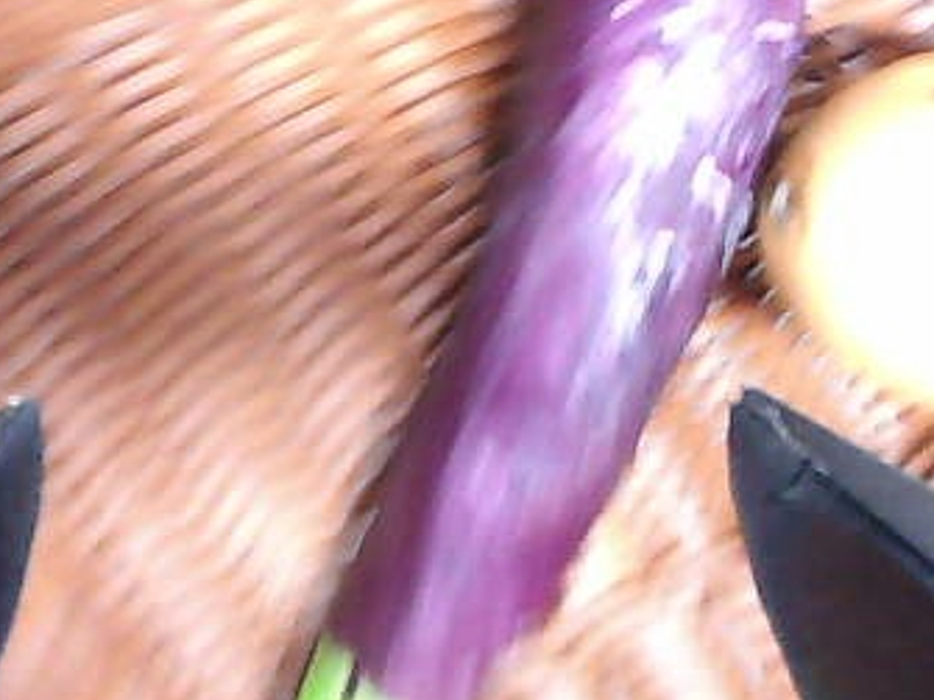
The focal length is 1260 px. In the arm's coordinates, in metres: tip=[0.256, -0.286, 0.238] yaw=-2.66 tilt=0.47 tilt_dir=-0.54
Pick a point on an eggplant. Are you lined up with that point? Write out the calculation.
Eggplant: at (606, 260)
Where the gripper would land: (479, 378)
Gap right in the picture ≈ 0.019 m
Gap up in the picture ≈ 0.016 m
Picture right, in the arm's axes = (cos(yaw), sin(yaw)) = (cos(-2.66), sin(-2.66)) = (-0.886, -0.463)
Picture up, in the arm's axes = (-sin(yaw), cos(yaw)) = (0.463, -0.886)
Move = gap right × picture right + gap up × picture up = 0.019 × (-0.886, -0.463) + 0.016 × (0.463, -0.886) = (-0.009, -0.023) m
Goal = tip + move = (0.256, -0.286) + (-0.009, -0.023) = (0.247, -0.309) m
Distance to move = √((-0.009)² + (-0.023)²) = 0.025 m
Lined up (within 0.02 m)? 0.025 ≥ 0.02, so no
